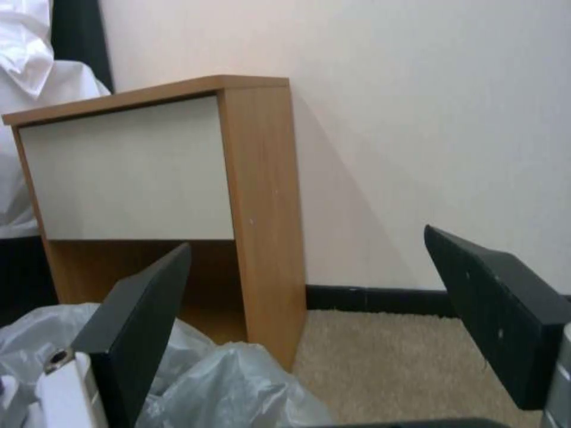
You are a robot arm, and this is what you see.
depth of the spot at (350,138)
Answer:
62.8 centimetres.
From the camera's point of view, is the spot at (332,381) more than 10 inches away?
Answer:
Yep.
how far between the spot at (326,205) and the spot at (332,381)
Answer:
28.7 centimetres.
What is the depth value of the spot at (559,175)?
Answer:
52.9 centimetres.
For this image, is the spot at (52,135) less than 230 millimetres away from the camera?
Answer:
Nope.
